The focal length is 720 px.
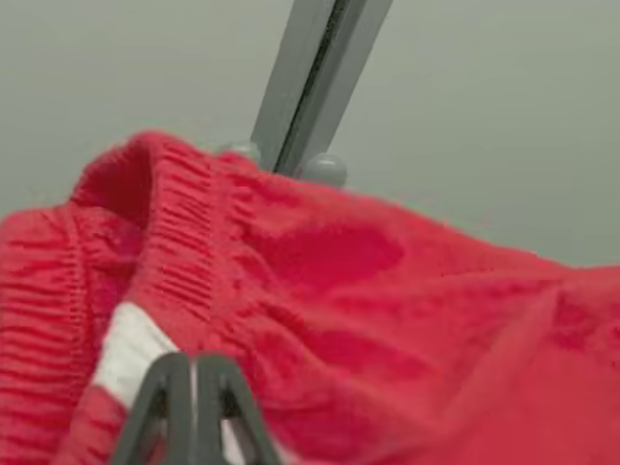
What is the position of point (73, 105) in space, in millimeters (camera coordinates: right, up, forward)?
(-170, 92, 513)

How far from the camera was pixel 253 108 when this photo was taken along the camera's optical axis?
0.56 metres

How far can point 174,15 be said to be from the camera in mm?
496

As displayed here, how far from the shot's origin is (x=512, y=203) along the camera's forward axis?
2.309ft

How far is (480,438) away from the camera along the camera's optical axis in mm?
189

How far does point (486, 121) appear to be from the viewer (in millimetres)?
632

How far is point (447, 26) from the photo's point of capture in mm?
565

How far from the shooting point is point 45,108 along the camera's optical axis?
1.664ft

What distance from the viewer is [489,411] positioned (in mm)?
195

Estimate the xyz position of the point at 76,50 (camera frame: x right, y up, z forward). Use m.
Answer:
(-0.159, 0.125, 0.490)

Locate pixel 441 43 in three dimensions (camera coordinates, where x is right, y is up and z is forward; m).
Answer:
(0.096, 0.140, 0.572)

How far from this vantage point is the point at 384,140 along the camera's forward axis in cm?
61.7
